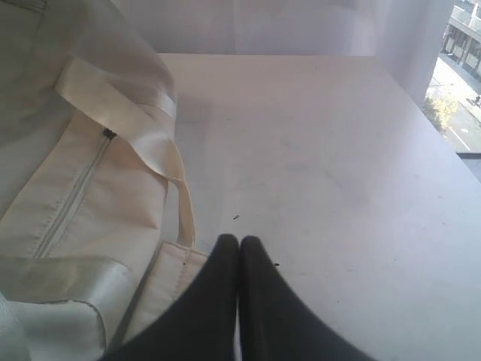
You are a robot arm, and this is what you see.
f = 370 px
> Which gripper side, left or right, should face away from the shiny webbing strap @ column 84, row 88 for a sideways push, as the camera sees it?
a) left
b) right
b
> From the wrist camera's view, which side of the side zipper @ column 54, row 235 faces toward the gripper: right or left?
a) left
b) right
b
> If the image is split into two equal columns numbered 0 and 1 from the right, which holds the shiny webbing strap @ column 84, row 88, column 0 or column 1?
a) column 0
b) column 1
b
